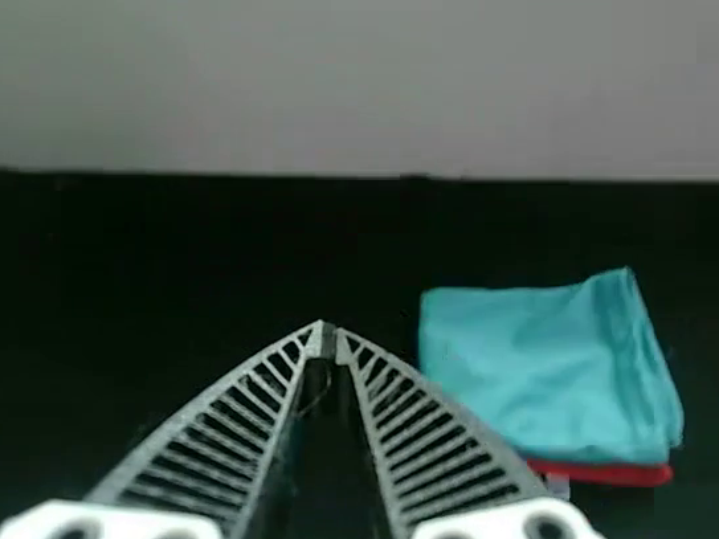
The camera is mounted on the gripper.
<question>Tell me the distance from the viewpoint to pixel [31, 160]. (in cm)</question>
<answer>60.8 cm</answer>
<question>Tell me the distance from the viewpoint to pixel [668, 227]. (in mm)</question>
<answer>564 mm</answer>
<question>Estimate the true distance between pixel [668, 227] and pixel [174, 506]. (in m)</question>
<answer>0.577 m</answer>
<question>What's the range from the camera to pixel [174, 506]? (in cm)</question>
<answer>8.5 cm</answer>
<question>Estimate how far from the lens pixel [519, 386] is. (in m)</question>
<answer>0.426 m</answer>
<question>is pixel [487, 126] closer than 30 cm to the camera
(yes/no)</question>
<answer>no</answer>
